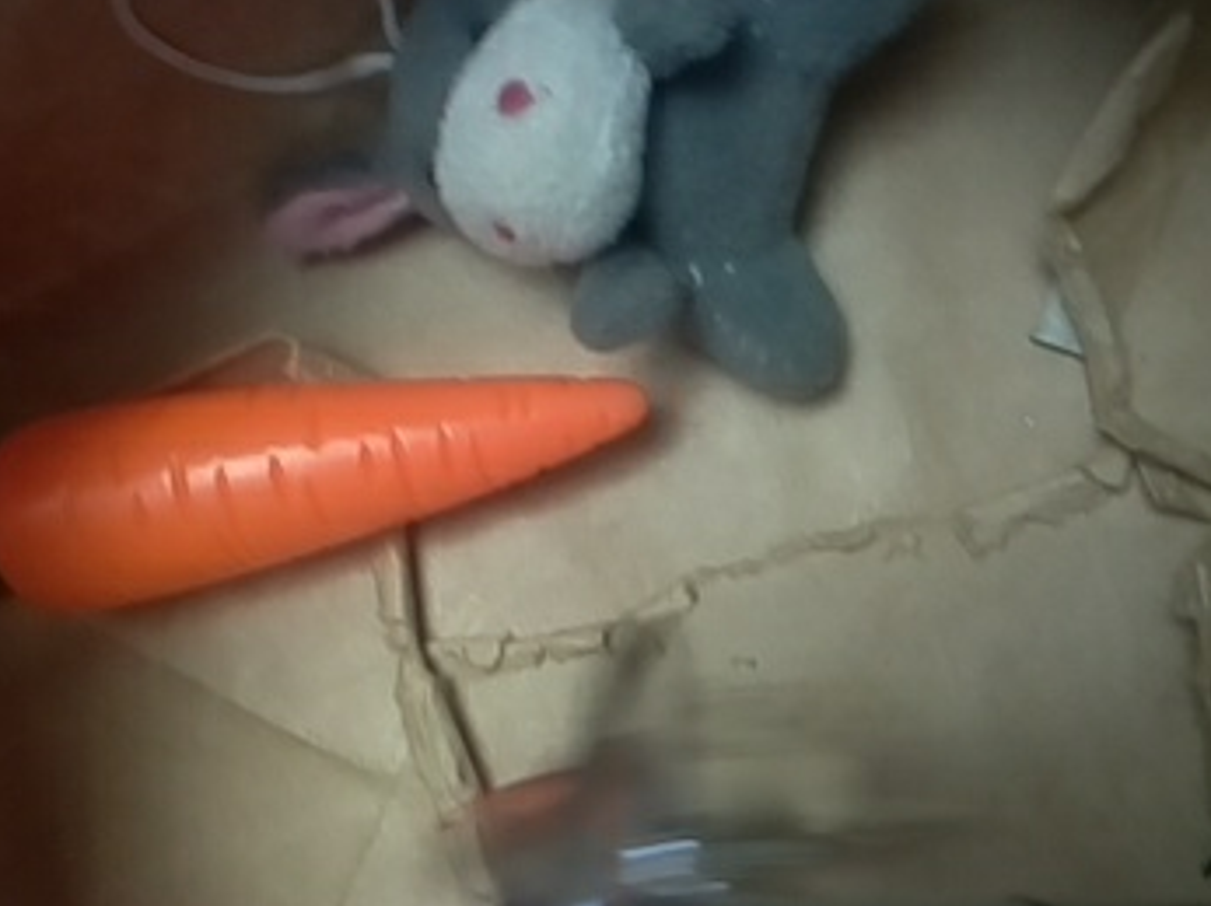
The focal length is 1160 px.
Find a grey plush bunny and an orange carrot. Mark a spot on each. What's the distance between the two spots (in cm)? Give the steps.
Grey plush bunny: at (614, 127), depth ≈ 13.1 cm
Orange carrot: at (141, 501), depth ≈ 16.0 cm
Gap across the image ≈ 7.4 cm
Depth gap = 16.0 - 13.1 = 2.9 cm
Straight-line distance = √(gap across the image² + depth gap²) = √(7.4² + 2.9²) = 7.9 cm
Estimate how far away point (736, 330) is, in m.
0.144
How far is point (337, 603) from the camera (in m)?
0.177
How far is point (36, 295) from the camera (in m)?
0.178
